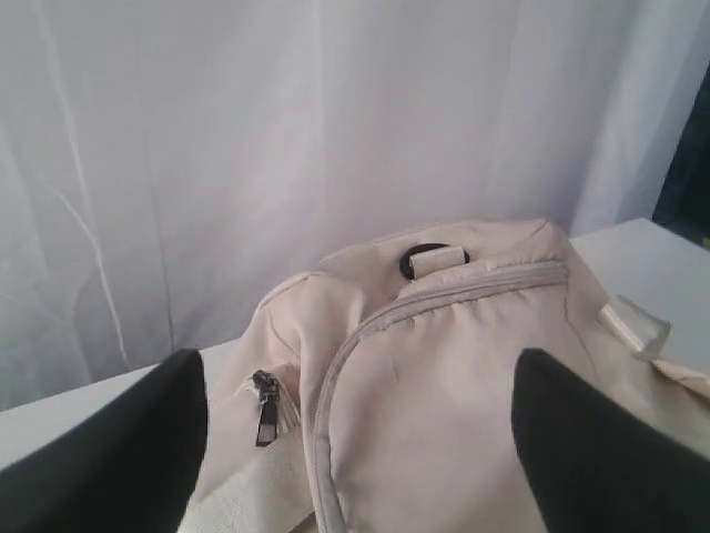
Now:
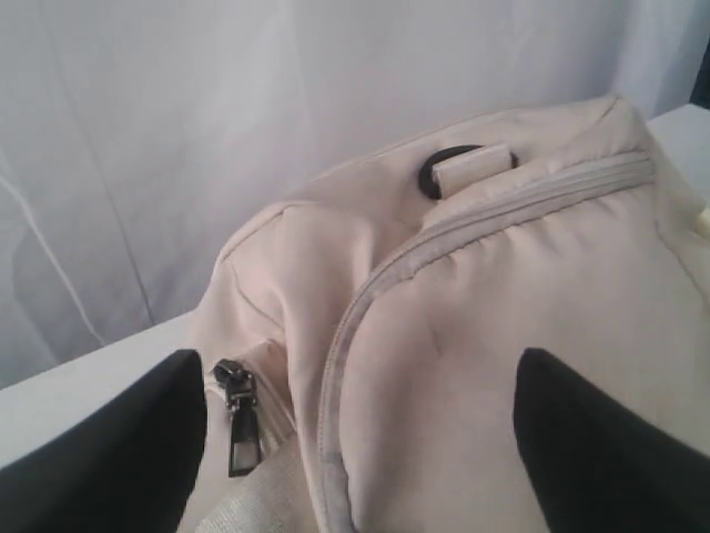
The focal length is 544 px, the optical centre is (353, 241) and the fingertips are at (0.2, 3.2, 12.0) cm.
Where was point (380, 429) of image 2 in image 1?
[355, 421]
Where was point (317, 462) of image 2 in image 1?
[313, 439]
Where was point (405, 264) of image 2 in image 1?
[382, 320]
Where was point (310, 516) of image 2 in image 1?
[304, 475]
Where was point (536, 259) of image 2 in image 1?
[469, 326]
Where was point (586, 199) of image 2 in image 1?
[509, 290]
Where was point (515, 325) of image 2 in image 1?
[449, 368]
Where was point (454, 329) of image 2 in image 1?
[410, 365]
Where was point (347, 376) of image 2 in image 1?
[337, 388]
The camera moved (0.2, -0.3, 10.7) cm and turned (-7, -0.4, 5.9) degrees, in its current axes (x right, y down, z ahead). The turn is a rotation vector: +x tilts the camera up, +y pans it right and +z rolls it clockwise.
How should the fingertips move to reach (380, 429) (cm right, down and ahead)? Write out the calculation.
In image 1: (355, 421)
Lens distortion: small
Without the rotation = (355, 421) rotated by (7, 0.4, -5.9) degrees = (373, 349)
Disparity in y = 349 - 429 = -80 px
Pixels from centre = 349 - 241 = 108 px
Depth = (focal length · move down - pixels from centre · move ahead) / disparity = (544 · (-0.3) - 108 · 10.7) / (-80) = (-163.2 - 1155.6) / (-80) = -1318.8 / (-80) = 16.5 cm
Right of the camera = (x - centre x) · depth / focal length = (380 - 353) · 16.5 / 544 = 0.8 cm
Down from the camera = (y - centre y) · depth / focal length = (429 - 241) · 16.5 / 544 = 5.7 cm
Offset = (right, down, depth) - fingertips = (0.8, 5.7, 16.5) - (0.2, 3.2, 12.0) = (0.6, 2.5, 4.5) cm
Between the fingers? no
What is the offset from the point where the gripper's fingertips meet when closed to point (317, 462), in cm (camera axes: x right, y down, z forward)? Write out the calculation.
In image 1: (313, 439)
Lens distortion: small
Without the rotation = (313, 439) rotated by (7, 0.4, -5.9) degrees = (335, 369)
Disparity in y = 369 - 462 = -93 px
Pixels from centre = 369 - 241 = 128 px
Depth = (focal length · move down - pixels from centre · move ahead) / disparity = (544 · (-0.3) - 128 · 10.7) / (-93) = (-163.2 - 1369.6) / (-93) = -1532.8 / (-93) = 16.5 cm
Right of the camera = (x - centre x) · depth / focal length = (317 - 353) · 16.5 / 544 = -1.1 cm
Down from the camera = (y - centre y) · depth / focal length = (462 - 241) · 16.5 / 544 = 6.7 cm
Offset = (right, down, depth) - fingertips = (-1.1, 6.7, 16.5) - (0.2, 3.2, 12.0) = (-1.3, 3.5, 4.5) cm
Between the fingers? no
